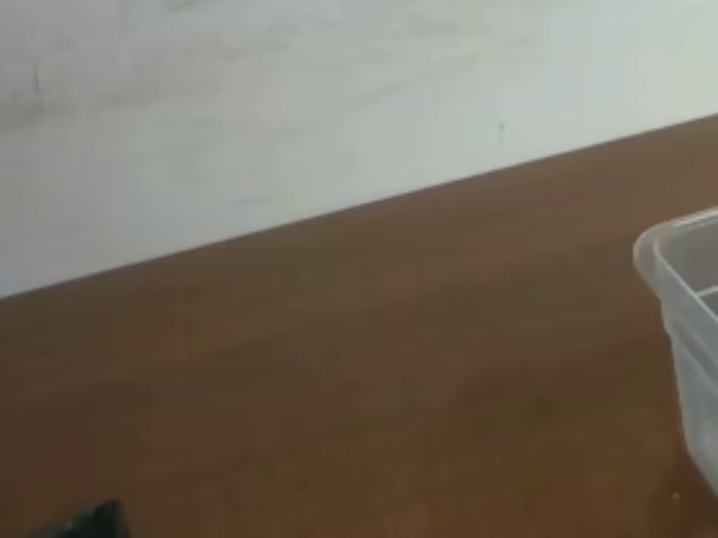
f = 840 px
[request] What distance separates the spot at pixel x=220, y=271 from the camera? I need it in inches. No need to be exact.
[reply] The spot at pixel x=220, y=271 sits about 24 in away.
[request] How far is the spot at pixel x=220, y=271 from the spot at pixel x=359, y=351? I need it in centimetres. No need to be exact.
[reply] Looks like 17 cm.
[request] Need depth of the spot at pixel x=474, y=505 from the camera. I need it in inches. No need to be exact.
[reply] 14 in from the camera.
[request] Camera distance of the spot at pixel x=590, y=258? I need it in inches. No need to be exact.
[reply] Somewhere near 19 in.
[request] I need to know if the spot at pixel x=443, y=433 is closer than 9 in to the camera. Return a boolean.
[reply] false
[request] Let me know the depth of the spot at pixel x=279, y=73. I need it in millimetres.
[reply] I'd estimate 601 mm.
